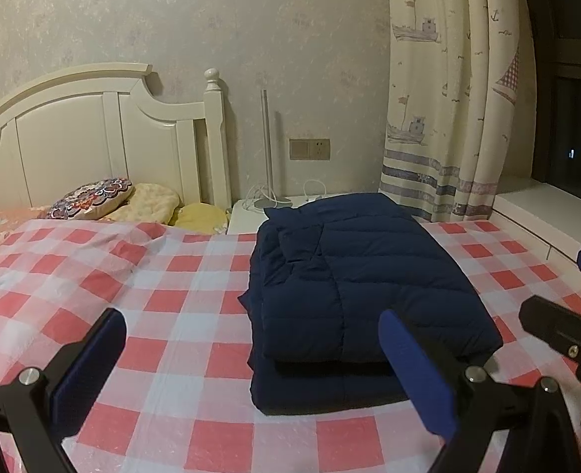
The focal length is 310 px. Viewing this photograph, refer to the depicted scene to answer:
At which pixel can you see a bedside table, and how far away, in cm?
(254,215), 115.7 cm

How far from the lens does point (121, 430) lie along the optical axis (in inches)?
8.81

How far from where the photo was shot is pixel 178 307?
41.3 cm

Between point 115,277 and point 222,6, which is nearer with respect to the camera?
point 115,277

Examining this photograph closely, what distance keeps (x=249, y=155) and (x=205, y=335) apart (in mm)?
1025

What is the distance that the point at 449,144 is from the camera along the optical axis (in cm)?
81.9

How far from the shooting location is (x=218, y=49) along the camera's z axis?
1.07 m

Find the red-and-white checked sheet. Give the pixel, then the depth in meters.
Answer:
[133,295], 0.429 meters

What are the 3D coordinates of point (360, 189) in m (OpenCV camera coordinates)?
(0.328, -0.213, 1.390)

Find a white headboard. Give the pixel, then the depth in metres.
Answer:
(94, 136), 1.101 metres

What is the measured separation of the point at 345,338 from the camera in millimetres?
247

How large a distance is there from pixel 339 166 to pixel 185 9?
3.187ft

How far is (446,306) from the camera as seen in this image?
0.27 m

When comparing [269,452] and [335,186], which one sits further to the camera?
[335,186]

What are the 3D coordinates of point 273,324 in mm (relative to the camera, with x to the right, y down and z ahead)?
(-13, 74, 253)

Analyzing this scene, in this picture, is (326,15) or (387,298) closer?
(387,298)

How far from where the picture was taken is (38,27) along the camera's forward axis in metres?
0.85

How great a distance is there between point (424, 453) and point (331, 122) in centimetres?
124.5

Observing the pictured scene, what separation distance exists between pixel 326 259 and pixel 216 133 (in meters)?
0.99

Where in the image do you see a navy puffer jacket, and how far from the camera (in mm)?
(358,279), 298 mm

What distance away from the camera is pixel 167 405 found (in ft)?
0.86
